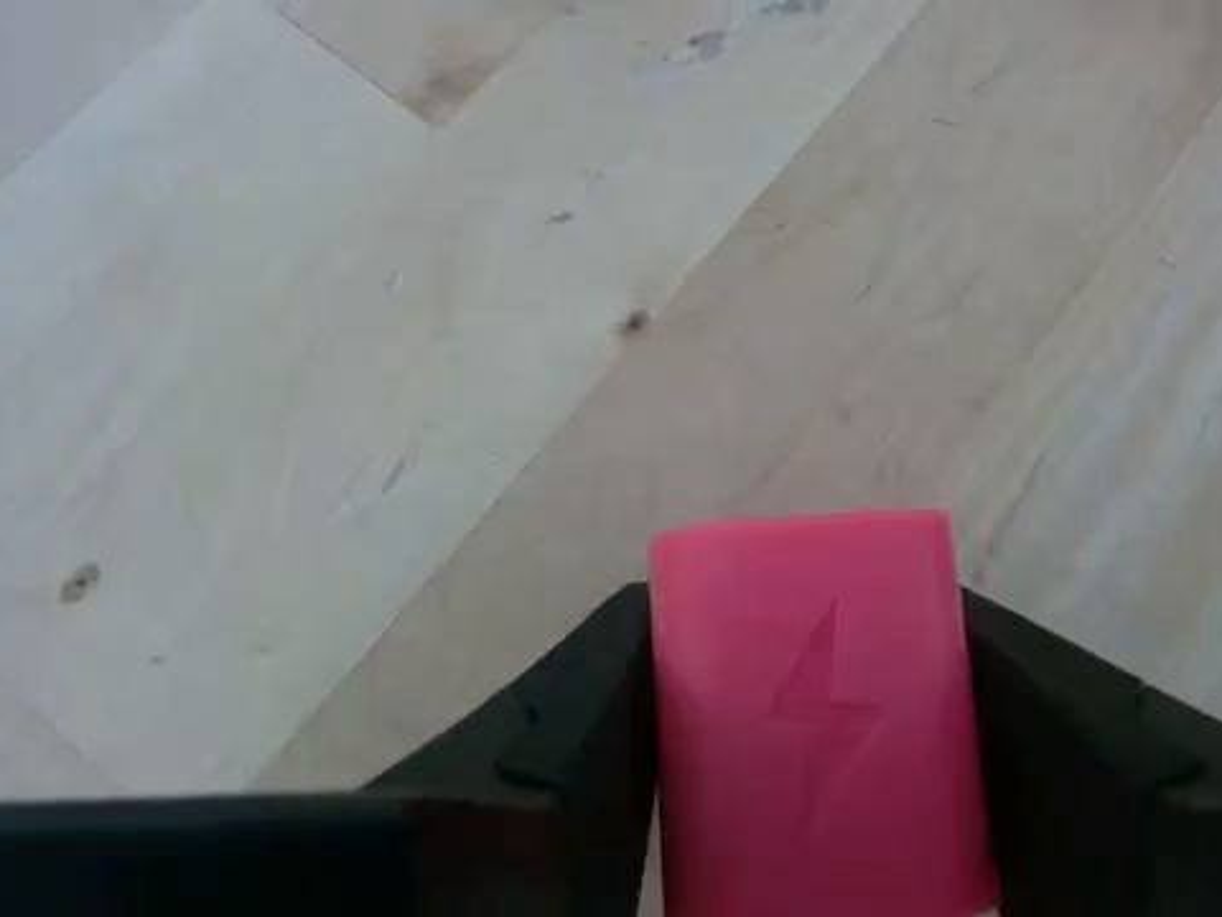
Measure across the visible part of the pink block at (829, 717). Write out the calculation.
True size ≈ 3.0 cm
Endpoints: (660, 726), (972, 711)
Size in pixels = √((972 - 660)² + (726 - 711)²) = 312 px
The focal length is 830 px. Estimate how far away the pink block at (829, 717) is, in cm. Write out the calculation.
Distance from the camera = focal length · true size / size in pixels = 830 · 3.0 / 312 = 8.0 cm
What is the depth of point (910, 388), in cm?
11.7
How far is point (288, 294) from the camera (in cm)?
11.8
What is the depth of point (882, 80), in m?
0.127
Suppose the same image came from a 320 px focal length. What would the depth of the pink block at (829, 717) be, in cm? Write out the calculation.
Distance from the camera = focal length · true size / size in pixels = 320 · 3.0 / 312 = 3.1 cm
